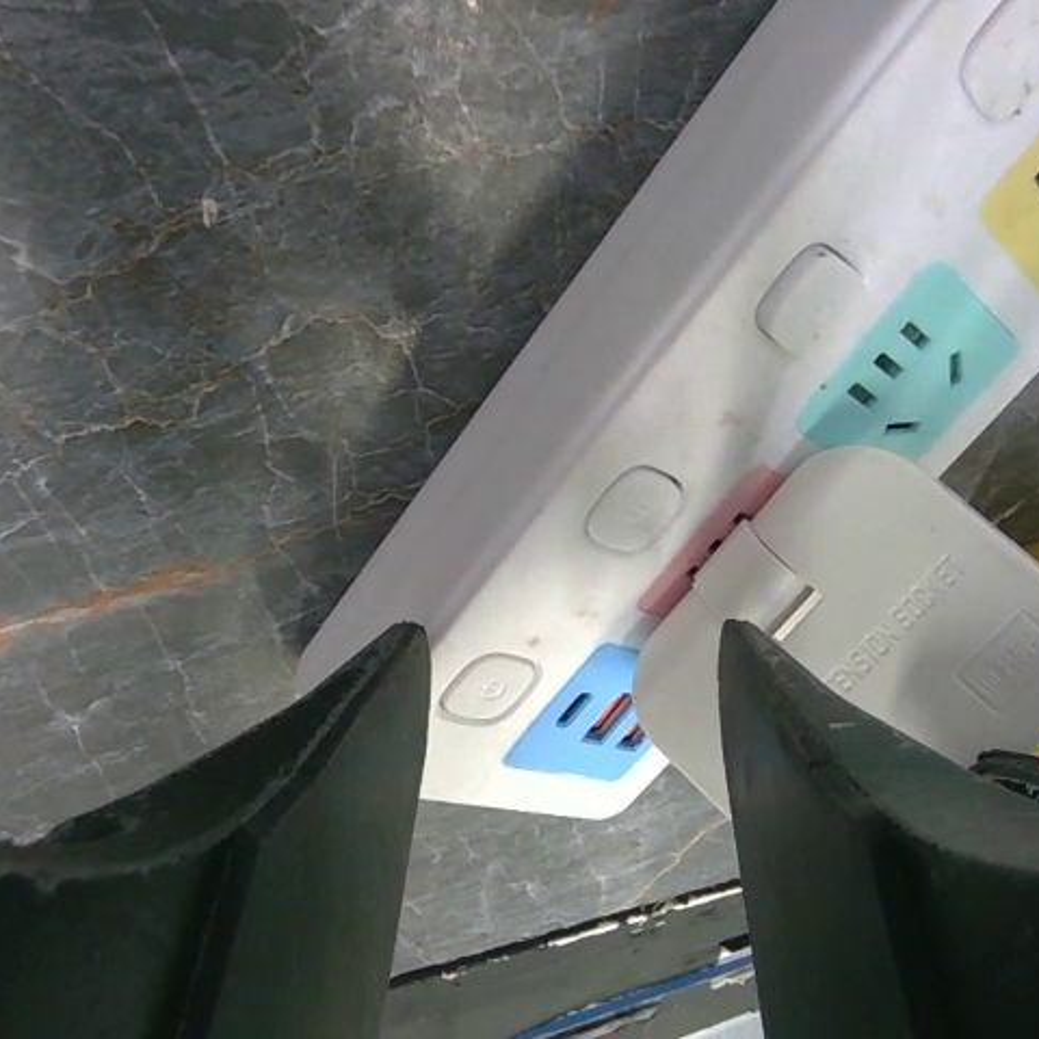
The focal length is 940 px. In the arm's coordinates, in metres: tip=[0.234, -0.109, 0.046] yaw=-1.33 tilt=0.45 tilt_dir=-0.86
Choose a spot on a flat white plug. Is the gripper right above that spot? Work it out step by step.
Flat white plug: at (873, 628)
Spot straight below the gripper: (549, 603)
Offset right in the image ≈ 0.043 m
Offset up in the image ≈ 0.003 m
Image right, in the arm's axes = (cos(yaw), sin(yaw)) = (cos(-1.33), sin(-1.33)) = (0.238, -0.971)
Image up, in the arm's axes = (-sin(yaw), cos(yaw)) = (0.971, 0.238)
Move = offset right × image right + offset up × image up = 0.043 × (0.238, -0.971) + 0.003 × (0.971, 0.238) = (0.013, -0.041) m
Goal = tip + move = (0.234, -0.109) + (0.013, -0.041) = (0.247, -0.150) m
Length of the move = √(0.013² + (-0.041)²) = 0.043 m
Lined up (within 0.02 m)? 0.043 ≥ 0.02, so no
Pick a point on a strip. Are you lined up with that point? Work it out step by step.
Strip: at (732, 412)
Spot straight below the gripper: (549, 603)
Offset right in the image ≈ 0.031 m
Offset up in the image ≈ 0.029 m
Image right, in the arm's axes = (cos(yaw), sin(yaw)) = (cos(-1.33), sin(-1.33)) = (0.238, -0.971)
Image up, in the arm's axes = (-sin(yaw), cos(yaw)) = (0.971, 0.238)
Move = offset right × image right + offset up × image up = 0.031 × (0.238, -0.971) + 0.029 × (0.971, 0.238) = (0.036, -0.023) m
Goal = tip + move = (0.234, -0.109) + (0.036, -0.023) = (0.270, -0.132) m
Length of the move = √(0.036² + (-0.023)²) = 0.043 m
Lined up (within 0.02 m)? 0.043 ≥ 0.02, so no
